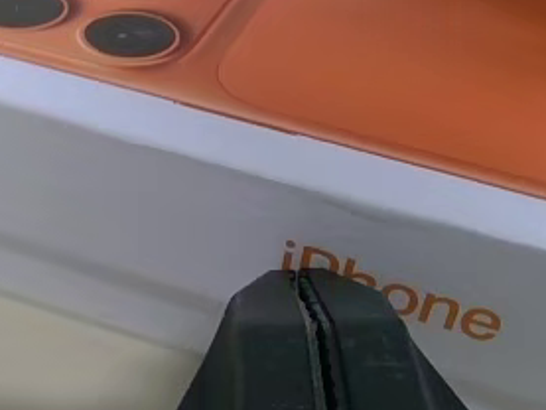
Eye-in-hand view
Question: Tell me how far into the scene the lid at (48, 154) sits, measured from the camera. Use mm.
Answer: 102 millimetres.

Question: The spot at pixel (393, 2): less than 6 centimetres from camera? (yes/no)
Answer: No.

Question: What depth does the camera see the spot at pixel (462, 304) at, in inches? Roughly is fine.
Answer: 4 inches.

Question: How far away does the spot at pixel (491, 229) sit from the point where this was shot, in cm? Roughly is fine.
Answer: 9 centimetres.

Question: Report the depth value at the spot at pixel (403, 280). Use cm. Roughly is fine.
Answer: 10 centimetres.

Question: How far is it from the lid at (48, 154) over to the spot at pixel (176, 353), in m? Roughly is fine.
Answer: 0.04 metres.

